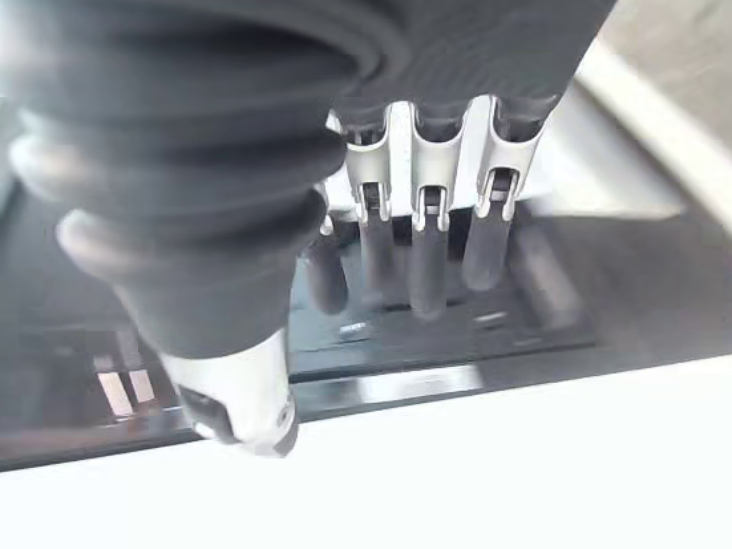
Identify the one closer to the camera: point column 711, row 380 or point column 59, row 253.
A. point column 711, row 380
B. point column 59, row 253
A. point column 711, row 380

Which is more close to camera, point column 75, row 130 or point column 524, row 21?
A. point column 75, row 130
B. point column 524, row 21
A. point column 75, row 130

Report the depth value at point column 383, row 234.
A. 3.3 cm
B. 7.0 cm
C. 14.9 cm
C. 14.9 cm

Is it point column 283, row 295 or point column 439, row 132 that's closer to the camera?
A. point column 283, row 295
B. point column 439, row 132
A. point column 283, row 295

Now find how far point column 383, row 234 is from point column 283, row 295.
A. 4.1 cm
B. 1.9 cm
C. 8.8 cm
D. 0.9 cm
C. 8.8 cm

